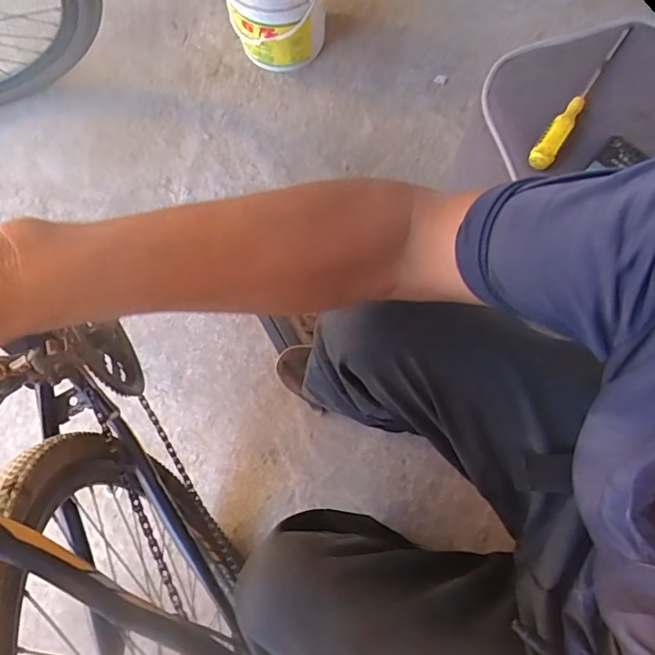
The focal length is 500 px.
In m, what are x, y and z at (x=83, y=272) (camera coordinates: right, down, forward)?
(-0.111, -0.025, 0.225)

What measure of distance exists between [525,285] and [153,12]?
1.158m

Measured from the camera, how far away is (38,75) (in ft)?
3.308

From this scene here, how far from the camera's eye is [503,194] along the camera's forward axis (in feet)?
0.890

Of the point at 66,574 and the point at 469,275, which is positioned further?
the point at 66,574

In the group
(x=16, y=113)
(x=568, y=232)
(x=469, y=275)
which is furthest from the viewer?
(x=16, y=113)

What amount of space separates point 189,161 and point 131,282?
2.774 feet

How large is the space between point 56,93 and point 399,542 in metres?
1.119

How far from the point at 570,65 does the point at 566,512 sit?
0.537 m

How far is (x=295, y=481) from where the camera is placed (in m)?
0.849

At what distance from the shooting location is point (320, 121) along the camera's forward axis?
98.4cm

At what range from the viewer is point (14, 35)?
0.896 m

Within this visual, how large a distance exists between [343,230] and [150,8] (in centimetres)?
109.0

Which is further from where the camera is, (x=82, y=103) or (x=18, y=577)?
(x=82, y=103)

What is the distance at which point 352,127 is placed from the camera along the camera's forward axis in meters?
1.030

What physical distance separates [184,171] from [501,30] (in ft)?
2.315

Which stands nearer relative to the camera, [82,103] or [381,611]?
[381,611]

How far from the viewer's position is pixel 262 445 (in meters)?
0.868

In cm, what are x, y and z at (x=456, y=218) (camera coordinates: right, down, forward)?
(7.6, -6.4, 29.2)

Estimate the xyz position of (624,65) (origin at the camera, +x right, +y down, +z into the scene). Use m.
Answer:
(0.361, -0.319, 0.604)

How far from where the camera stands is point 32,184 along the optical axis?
3.251 feet

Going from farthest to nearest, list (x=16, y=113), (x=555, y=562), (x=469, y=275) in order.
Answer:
1. (x=16, y=113)
2. (x=555, y=562)
3. (x=469, y=275)

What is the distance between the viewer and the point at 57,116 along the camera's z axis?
1050 mm
